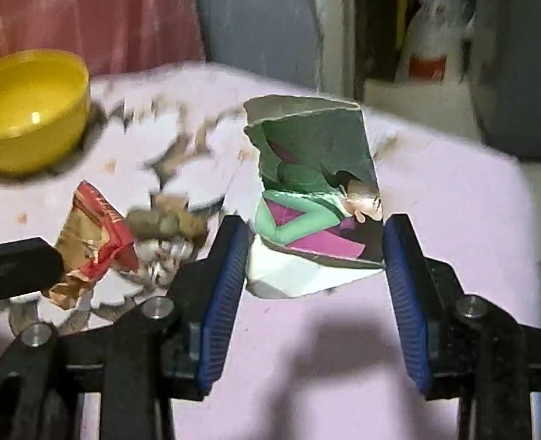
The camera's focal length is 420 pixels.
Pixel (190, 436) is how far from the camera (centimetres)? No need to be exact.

17

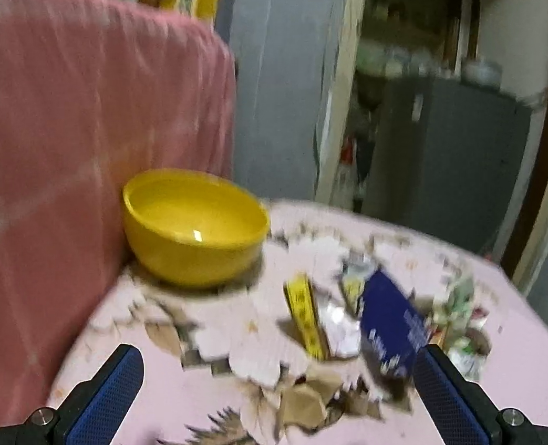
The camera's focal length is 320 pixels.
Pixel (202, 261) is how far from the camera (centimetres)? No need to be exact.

25

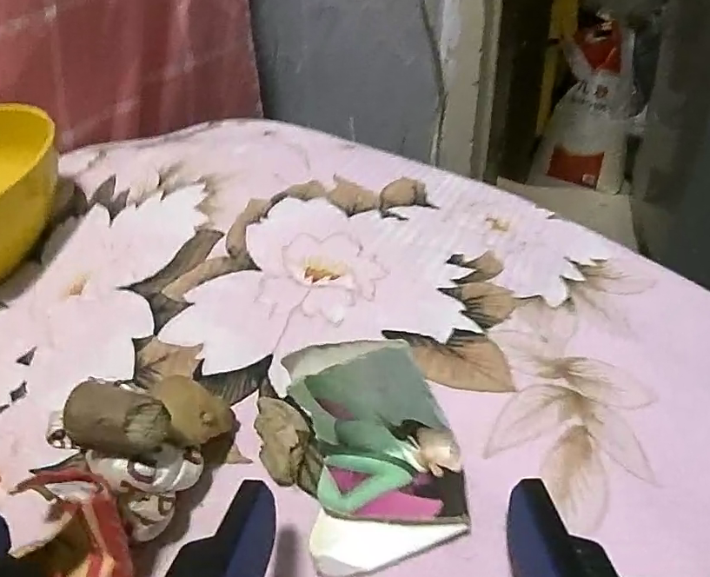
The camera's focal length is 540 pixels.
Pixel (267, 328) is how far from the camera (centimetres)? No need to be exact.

18

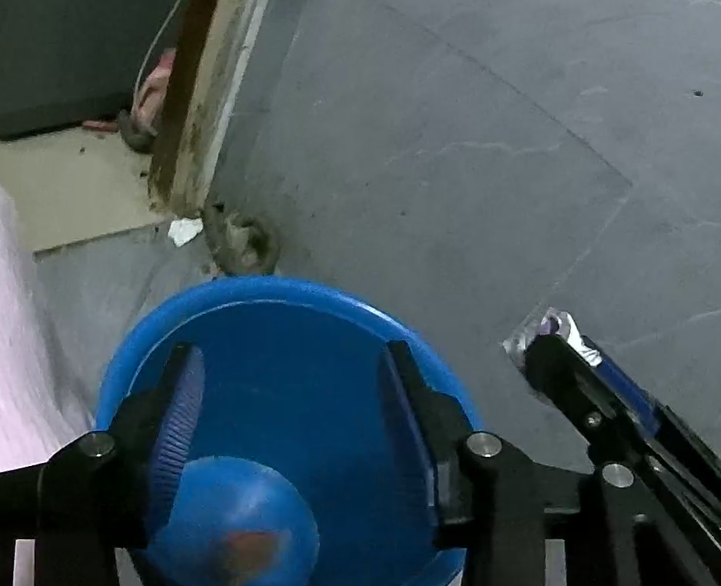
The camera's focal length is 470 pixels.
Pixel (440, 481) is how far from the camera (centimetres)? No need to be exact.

8

